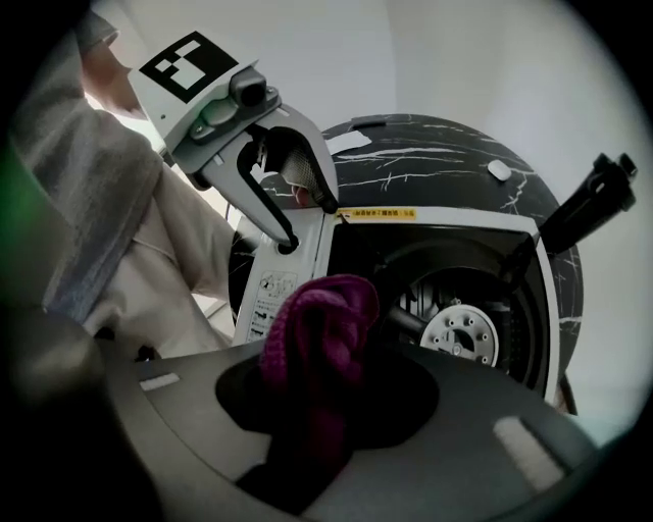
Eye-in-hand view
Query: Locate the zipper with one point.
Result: no zipper in view
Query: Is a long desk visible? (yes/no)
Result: no
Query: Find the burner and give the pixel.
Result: [460, 335]
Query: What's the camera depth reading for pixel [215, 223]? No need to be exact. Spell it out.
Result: twenty-five centimetres
